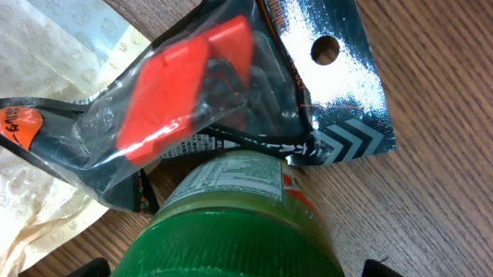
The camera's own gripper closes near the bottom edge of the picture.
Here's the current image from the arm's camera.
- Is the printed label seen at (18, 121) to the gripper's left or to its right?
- Pretty sure it's left.
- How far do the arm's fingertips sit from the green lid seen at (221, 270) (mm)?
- approx 41 millimeters
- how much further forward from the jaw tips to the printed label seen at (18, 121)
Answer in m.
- I'd say 0.025 meters.
